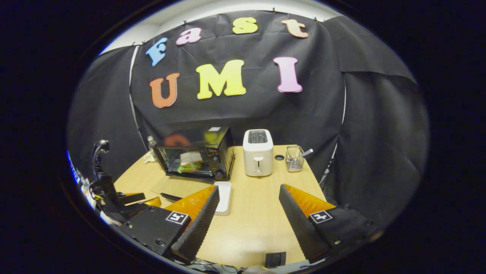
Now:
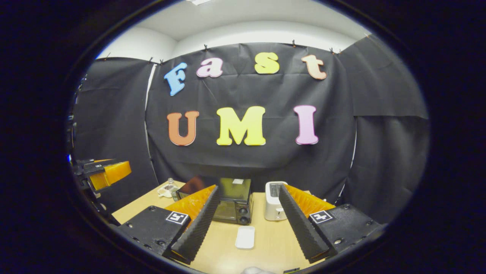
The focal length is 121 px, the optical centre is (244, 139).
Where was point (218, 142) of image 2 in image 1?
[198, 96]
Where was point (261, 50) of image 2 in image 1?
[239, 16]
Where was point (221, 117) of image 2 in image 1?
[200, 73]
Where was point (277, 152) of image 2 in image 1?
[259, 101]
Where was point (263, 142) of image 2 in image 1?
[244, 91]
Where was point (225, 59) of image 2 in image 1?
[203, 28]
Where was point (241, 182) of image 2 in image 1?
[218, 129]
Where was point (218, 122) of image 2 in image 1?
[198, 78]
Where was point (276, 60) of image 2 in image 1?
[254, 22]
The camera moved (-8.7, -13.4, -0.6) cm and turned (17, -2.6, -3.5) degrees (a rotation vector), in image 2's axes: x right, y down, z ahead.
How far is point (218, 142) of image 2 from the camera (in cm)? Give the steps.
In image 1: (198, 96)
Lens distortion: too large to triangulate
Depth by eye ~ 88.1 cm
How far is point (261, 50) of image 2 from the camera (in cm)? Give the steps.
In image 1: (239, 16)
Lens distortion: too large to triangulate
Depth by eye ~ 75.3 cm
